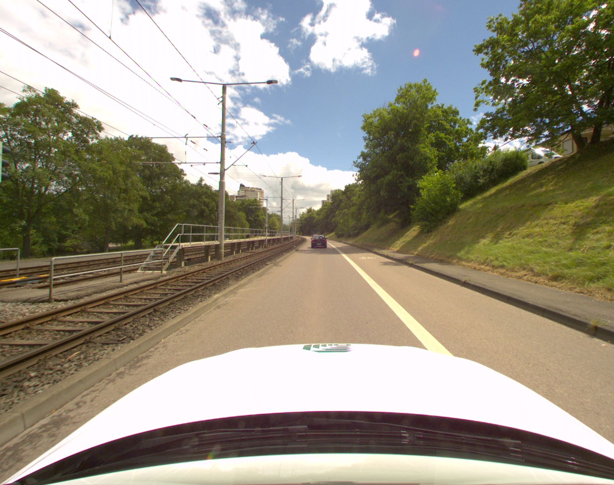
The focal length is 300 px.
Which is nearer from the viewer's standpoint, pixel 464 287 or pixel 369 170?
pixel 464 287

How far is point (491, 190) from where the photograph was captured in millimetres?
23502

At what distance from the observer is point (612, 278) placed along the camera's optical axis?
5736 millimetres

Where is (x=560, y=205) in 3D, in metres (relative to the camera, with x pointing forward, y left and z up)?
(10.17, -9.25, 1.33)

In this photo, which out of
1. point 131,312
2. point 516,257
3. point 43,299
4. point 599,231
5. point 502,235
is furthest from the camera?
point 502,235

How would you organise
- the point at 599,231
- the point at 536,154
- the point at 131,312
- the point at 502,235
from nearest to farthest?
the point at 131,312, the point at 599,231, the point at 502,235, the point at 536,154

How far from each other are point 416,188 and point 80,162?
25.8 meters

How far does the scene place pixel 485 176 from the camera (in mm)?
26126

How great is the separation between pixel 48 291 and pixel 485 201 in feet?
71.7

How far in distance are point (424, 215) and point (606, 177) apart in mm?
10105

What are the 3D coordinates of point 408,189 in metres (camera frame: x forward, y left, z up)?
(27.77, -9.86, 5.02)

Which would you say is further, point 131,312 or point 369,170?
point 369,170

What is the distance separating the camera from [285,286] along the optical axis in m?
8.95

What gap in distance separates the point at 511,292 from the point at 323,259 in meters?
12.3

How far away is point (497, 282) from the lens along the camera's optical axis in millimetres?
7682

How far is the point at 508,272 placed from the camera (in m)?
8.63

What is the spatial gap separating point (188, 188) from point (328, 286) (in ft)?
132

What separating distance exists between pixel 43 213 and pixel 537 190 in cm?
3042

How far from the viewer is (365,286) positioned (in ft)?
27.9

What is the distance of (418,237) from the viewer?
21372mm

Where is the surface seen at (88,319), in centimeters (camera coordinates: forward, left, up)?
(589, 409, -142)

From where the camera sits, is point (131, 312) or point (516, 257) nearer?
point (131, 312)

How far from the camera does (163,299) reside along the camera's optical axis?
22.4 ft
